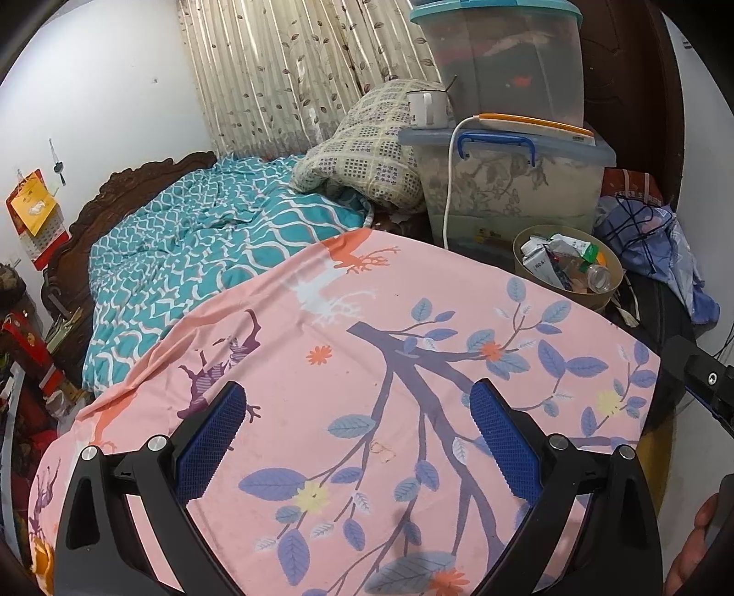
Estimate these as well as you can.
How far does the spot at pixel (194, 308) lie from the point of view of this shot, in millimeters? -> 479
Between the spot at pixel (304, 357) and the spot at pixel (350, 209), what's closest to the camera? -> spot at pixel (304, 357)
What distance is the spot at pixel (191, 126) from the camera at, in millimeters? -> 1655
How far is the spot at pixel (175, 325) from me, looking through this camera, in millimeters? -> 453
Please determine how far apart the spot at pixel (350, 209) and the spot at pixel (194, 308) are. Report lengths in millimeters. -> 480
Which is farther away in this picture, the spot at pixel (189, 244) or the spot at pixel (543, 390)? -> spot at pixel (189, 244)
